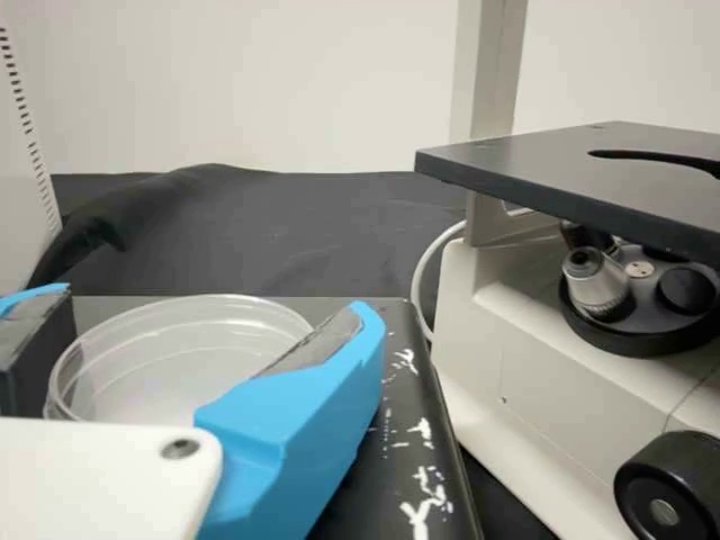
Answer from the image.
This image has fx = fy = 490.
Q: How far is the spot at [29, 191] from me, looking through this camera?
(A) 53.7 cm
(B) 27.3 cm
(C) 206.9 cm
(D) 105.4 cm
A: (A) 53.7 cm
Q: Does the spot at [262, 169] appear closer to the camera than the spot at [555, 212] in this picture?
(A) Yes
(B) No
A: (B) No
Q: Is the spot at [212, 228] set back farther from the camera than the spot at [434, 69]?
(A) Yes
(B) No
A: (B) No
